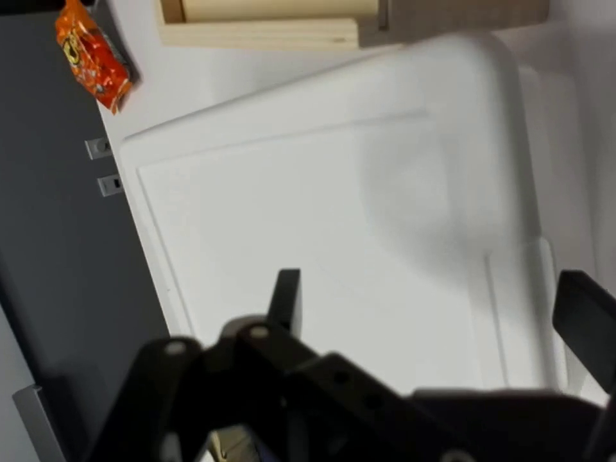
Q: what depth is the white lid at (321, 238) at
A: 9.2 inches
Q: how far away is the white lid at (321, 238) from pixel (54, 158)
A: 68.8 inches
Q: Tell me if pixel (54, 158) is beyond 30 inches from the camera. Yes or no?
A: yes
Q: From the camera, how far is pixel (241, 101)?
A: 9.6 inches
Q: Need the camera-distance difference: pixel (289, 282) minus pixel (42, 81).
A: -61.1 inches
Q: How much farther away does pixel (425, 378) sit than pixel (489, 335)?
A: 1.5 inches
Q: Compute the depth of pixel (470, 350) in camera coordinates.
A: 7.2 inches
